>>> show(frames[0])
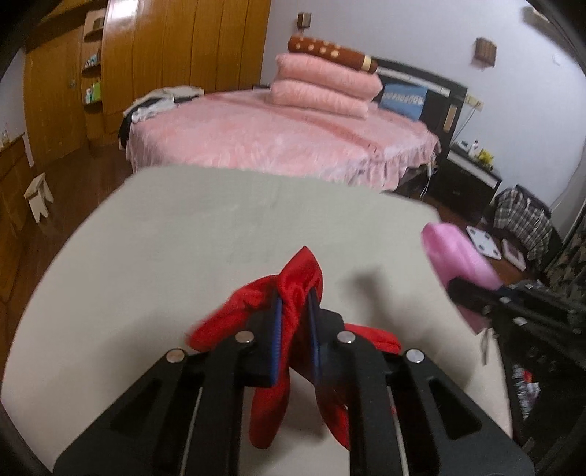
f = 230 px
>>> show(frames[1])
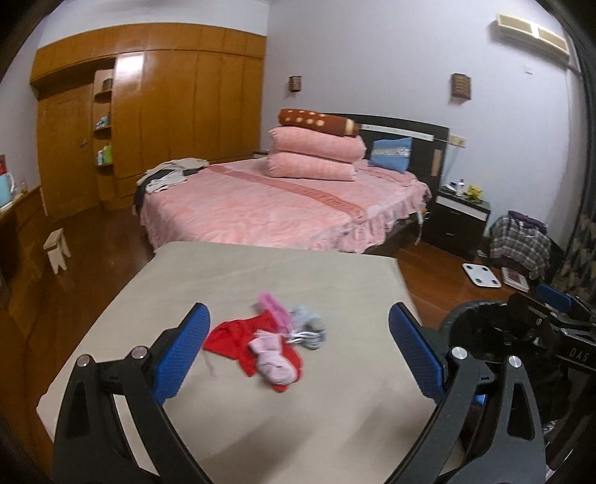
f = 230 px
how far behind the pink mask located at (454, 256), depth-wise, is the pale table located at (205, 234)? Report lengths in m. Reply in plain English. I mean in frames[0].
0.116 m more distance.
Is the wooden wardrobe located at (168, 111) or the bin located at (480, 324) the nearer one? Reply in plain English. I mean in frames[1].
The nearer one is the bin.
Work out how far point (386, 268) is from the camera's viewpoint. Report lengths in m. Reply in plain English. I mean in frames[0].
About 0.242 m.
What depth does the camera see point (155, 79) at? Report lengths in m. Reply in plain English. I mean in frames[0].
That's 1.787 m.
